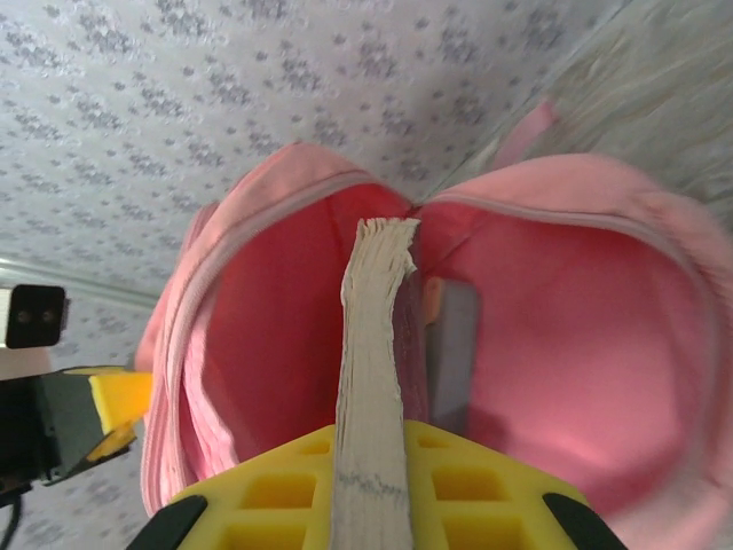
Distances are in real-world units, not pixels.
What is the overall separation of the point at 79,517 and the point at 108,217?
0.479 m

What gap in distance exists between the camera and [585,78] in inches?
17.00

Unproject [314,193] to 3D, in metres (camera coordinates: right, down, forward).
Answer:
(-0.030, -0.046, 0.252)

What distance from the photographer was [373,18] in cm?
44.8

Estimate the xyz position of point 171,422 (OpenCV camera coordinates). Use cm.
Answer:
(-9.0, 6.7, 20.2)

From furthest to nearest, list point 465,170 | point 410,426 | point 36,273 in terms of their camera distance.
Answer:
point 36,273, point 465,170, point 410,426

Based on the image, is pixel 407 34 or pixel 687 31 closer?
pixel 687 31

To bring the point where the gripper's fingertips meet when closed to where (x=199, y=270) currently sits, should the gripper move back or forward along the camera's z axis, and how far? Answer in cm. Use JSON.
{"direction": "forward", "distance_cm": 11.5}

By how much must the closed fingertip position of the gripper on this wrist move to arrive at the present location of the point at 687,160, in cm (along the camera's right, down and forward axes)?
(23.2, -11.9, 23.0)

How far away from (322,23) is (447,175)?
0.869ft

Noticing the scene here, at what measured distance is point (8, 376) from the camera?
0.917 ft

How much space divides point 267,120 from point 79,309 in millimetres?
571

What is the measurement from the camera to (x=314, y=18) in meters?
0.448

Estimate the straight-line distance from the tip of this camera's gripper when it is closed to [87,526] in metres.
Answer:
0.836

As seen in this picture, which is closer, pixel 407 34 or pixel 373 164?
pixel 407 34

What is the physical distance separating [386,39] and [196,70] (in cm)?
21.4

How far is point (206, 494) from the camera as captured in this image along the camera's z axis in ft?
0.211

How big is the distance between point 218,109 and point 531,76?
0.369 metres

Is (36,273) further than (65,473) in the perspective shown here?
Yes

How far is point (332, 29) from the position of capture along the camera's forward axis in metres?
0.457

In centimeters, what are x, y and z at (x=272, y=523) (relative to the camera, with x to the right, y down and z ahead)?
(-1.3, 3.3, 5.9)

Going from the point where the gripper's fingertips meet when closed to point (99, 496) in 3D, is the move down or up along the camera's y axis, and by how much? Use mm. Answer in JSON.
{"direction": "down", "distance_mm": 328}

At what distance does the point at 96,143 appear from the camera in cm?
58.2

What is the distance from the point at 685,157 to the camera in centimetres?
32.5

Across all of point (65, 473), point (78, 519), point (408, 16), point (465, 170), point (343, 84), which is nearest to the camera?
point (65, 473)

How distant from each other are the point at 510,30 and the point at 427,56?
8.7 cm

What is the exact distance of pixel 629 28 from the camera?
0.401m
